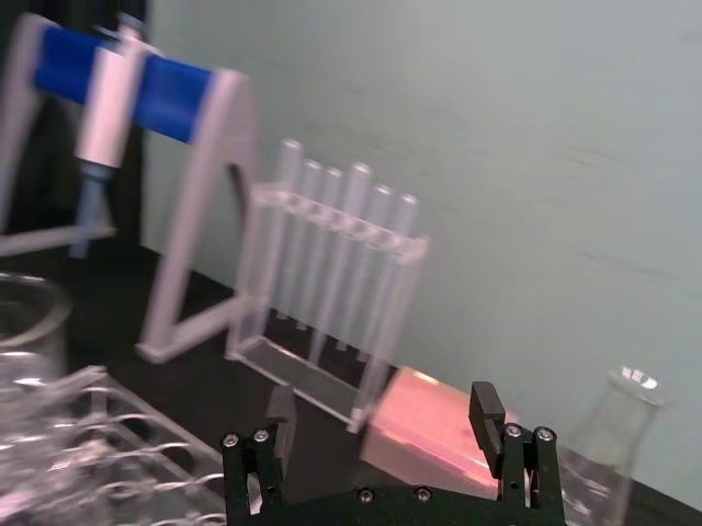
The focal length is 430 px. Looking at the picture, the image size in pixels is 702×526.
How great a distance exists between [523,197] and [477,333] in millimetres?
249

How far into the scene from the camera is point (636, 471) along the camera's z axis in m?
0.716

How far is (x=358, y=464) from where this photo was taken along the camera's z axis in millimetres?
372

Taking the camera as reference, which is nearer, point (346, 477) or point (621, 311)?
point (346, 477)

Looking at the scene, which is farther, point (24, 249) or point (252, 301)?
point (24, 249)

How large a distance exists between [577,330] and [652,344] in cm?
10.4

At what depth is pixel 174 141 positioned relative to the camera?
91.3cm

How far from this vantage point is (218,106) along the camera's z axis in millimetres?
372

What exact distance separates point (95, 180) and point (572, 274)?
2.154 ft

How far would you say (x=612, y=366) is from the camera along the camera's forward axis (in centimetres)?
68.8

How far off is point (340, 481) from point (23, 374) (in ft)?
0.782

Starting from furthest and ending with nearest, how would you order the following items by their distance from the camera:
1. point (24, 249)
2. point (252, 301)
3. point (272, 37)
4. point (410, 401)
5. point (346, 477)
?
point (272, 37)
point (24, 249)
point (252, 301)
point (410, 401)
point (346, 477)

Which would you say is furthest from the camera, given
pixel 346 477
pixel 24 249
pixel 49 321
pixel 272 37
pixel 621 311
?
pixel 272 37

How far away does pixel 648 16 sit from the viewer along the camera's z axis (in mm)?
552

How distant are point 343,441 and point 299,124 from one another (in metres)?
0.595

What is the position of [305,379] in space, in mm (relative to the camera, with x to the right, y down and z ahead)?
(-46, 119, 444)

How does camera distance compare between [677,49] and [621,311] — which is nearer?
[677,49]

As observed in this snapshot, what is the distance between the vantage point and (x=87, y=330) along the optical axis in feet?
1.455

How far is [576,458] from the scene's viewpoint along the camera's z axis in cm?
32.5

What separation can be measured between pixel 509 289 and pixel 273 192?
1.579 ft

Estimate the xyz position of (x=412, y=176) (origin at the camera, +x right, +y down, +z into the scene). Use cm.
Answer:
(10.7, -14.9, 73.8)

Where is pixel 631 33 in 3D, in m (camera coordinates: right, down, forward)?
(0.370, -0.305, 0.564)

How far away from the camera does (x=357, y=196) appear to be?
35.8 centimetres
